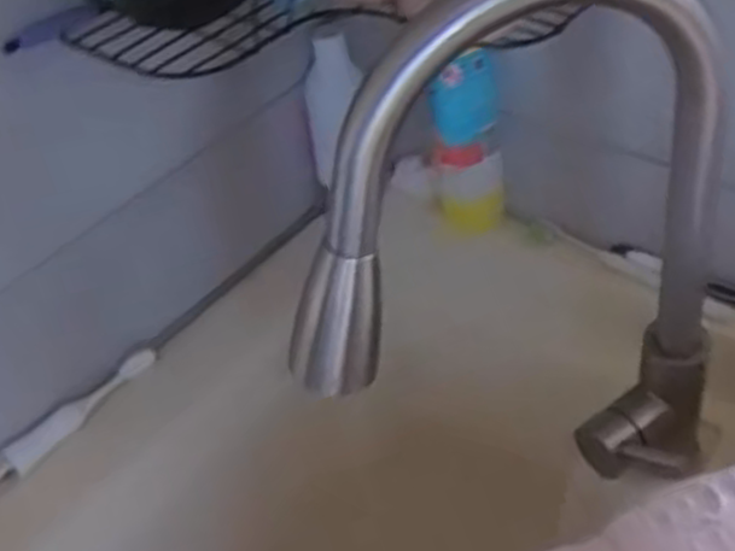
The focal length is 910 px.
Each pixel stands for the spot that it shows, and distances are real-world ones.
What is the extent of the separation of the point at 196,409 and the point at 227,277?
0.153 meters

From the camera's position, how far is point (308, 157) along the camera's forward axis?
2.937 ft

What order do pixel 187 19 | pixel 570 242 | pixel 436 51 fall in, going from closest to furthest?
pixel 436 51 → pixel 187 19 → pixel 570 242

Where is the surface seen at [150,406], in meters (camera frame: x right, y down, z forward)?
(-0.178, 0.107, 0.748)

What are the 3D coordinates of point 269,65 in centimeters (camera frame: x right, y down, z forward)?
(-8.6, -18.3, 78.6)

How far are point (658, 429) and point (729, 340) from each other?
0.103 m

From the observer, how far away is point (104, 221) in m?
0.743

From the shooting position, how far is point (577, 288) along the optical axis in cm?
80.1

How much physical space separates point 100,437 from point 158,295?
0.140 metres

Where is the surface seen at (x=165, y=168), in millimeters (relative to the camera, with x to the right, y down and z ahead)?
(-167, -89, 748)

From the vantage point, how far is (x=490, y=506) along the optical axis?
32.05 inches

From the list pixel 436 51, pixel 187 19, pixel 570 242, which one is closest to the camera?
pixel 436 51

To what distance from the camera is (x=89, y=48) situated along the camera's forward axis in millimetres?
585

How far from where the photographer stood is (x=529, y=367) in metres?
0.823

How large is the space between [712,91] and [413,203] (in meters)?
0.403

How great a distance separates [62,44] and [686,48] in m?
0.393

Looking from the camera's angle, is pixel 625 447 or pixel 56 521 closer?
pixel 625 447

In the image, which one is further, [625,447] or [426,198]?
[426,198]

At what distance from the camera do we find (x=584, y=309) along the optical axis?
80.1cm

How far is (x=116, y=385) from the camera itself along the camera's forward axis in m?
0.751

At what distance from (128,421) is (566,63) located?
1.490 ft

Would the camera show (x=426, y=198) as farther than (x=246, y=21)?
Yes

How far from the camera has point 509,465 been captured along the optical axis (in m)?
0.816
